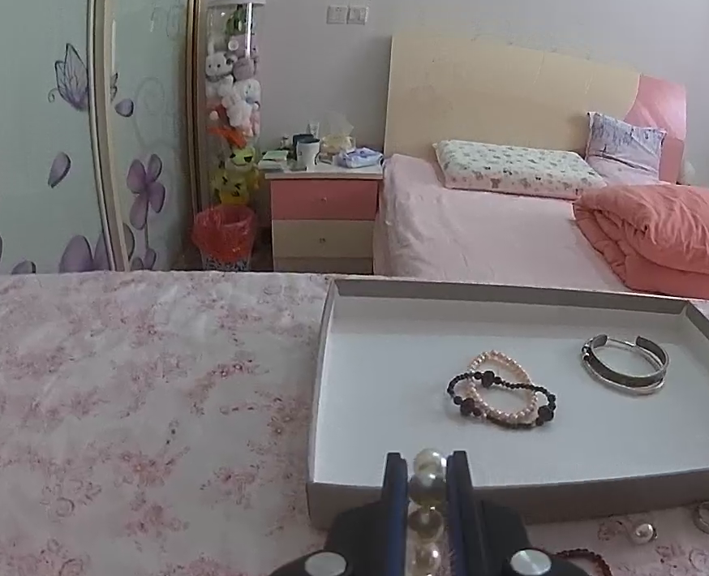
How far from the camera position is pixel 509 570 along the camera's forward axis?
0.065m

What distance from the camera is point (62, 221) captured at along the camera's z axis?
1200 millimetres

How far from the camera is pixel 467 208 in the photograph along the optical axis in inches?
62.99

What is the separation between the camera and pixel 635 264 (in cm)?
115.0

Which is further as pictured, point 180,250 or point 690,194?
point 180,250

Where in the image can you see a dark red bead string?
(599, 569)

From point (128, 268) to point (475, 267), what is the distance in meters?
1.133

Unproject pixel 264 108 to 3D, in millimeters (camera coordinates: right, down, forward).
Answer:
(-424, -815, 2140)

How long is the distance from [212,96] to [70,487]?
197.8 cm

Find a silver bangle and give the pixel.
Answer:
[625,363]

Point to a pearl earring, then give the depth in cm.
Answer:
[644,532], 20.1 cm

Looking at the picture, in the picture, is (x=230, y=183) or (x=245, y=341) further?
(x=230, y=183)

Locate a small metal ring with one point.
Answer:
(706, 516)

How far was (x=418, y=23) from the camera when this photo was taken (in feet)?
6.464

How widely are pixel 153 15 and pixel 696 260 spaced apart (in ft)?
6.348

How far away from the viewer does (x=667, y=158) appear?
2047 mm

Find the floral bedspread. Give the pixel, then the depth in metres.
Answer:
(64,435), 0.270 metres

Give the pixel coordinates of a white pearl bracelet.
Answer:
(425, 532)

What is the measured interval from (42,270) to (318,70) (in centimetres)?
145.7

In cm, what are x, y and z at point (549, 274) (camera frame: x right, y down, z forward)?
(49.3, -4.1, 120.2)

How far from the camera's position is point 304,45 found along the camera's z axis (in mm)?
2019

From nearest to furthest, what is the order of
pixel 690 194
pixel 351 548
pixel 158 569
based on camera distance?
pixel 351 548, pixel 158 569, pixel 690 194

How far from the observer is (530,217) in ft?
5.167
